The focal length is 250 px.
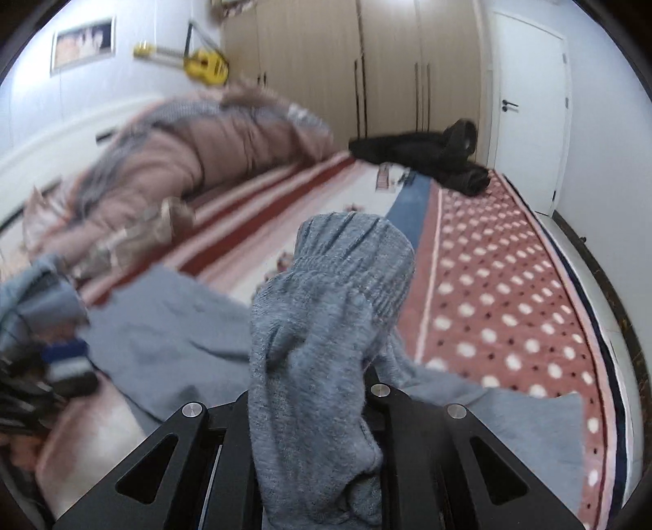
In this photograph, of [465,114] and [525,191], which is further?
[525,191]

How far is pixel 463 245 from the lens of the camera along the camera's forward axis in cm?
37.1

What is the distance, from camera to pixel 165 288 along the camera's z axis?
1.086ft

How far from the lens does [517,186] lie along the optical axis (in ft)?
5.78

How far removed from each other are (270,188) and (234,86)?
1.358 ft

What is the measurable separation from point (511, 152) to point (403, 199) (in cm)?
213.0

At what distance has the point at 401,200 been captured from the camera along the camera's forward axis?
0.54 meters

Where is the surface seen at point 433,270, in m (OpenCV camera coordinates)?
(0.158, -0.010, 0.326)

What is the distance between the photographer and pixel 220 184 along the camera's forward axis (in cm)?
80.0

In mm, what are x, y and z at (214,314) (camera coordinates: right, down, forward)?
(-126, 44, 281)

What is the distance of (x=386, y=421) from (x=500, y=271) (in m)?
0.35

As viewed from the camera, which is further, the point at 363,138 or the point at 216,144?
the point at 363,138

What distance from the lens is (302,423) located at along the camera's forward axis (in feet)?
0.21

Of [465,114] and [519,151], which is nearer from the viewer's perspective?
[465,114]

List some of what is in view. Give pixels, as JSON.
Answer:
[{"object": "pants", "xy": [334, 285]}]

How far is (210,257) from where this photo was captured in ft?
1.33

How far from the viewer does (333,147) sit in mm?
916

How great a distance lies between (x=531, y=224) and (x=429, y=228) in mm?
307
